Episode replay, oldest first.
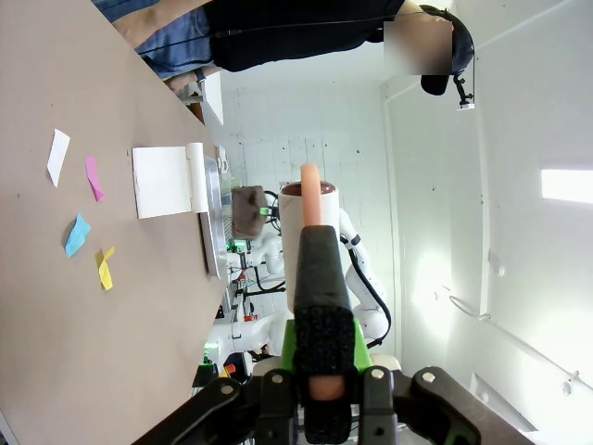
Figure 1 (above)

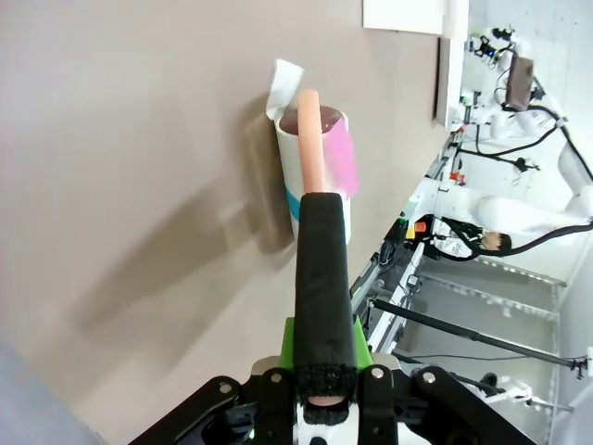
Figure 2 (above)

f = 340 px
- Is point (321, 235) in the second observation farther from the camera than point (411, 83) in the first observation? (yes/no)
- no
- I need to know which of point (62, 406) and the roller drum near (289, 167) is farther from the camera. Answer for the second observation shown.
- the roller drum near (289, 167)
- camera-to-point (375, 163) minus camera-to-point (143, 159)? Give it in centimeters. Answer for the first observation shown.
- 351.5cm
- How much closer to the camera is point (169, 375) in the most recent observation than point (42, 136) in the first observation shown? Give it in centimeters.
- 3.0cm
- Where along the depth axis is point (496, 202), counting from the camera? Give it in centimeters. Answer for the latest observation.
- 86.7cm
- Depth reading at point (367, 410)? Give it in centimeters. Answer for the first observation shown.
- 7.8cm
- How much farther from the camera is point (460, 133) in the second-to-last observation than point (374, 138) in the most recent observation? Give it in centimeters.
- 210.1cm
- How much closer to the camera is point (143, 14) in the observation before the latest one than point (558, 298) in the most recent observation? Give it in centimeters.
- 274.3cm
